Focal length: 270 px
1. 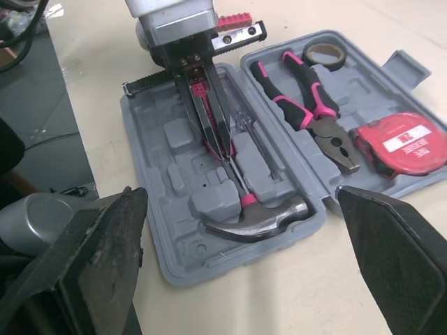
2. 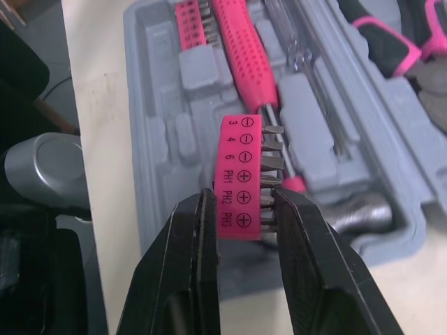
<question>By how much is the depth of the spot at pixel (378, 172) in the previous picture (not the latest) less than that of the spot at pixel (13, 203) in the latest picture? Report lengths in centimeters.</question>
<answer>6.4cm</answer>
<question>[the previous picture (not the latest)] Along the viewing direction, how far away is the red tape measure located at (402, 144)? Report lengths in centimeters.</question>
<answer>approximately 21.8cm</answer>
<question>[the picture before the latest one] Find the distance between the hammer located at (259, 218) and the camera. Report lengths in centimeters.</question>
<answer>approximately 20.1cm</answer>
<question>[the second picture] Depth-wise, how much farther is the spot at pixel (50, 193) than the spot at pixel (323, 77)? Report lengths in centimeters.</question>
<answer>approximately 15.3cm</answer>
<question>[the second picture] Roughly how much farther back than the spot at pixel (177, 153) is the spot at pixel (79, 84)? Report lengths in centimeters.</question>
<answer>approximately 5.0cm</answer>
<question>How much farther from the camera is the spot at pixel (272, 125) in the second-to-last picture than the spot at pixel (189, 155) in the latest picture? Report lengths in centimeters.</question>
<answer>8.6cm</answer>
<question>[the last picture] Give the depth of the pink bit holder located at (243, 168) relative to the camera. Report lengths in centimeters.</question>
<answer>approximately 10.2cm</answer>
